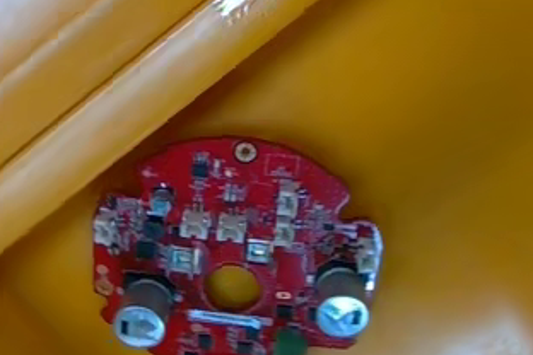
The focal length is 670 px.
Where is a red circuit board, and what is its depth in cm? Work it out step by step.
Position in the image: (185, 214)
Endpoints: (94, 256), (380, 256)
Size in pixels = 380 - 94 = 286 px
Physical size ≈ 9.1 cm
Depth = focal length × physical size / size in pixels = 670 × 9.1 / 286 = 21.3 cm
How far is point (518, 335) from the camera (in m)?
0.232
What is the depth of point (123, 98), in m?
0.146
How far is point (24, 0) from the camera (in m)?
0.204
